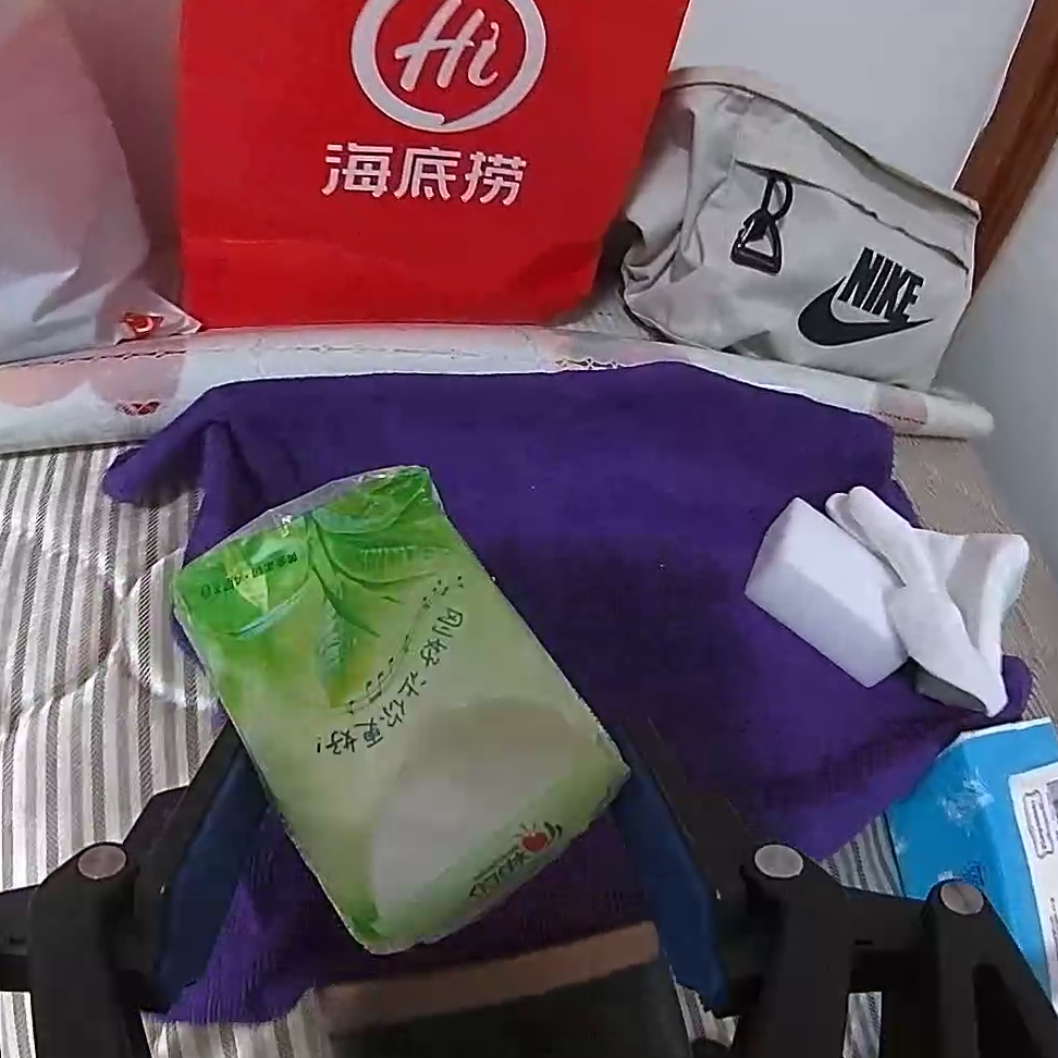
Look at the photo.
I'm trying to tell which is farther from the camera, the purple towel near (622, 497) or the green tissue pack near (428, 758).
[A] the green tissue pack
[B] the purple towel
B
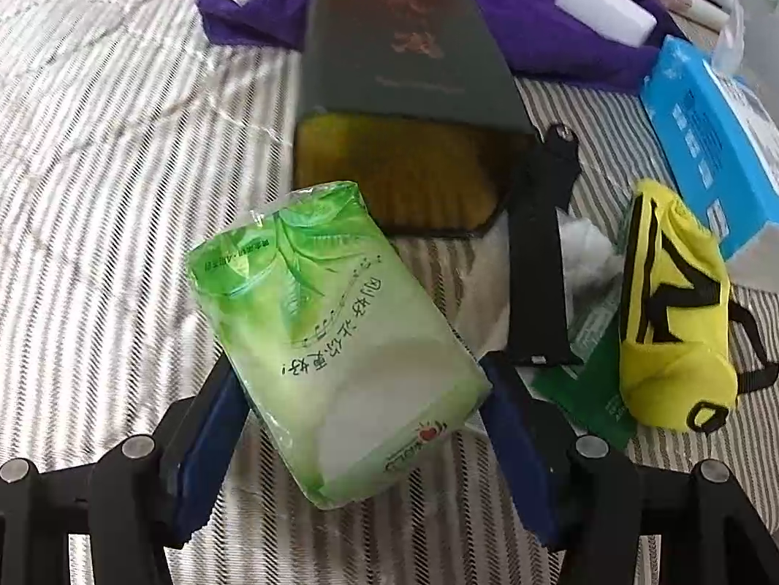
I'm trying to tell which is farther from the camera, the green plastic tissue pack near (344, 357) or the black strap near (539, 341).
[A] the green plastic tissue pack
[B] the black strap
B
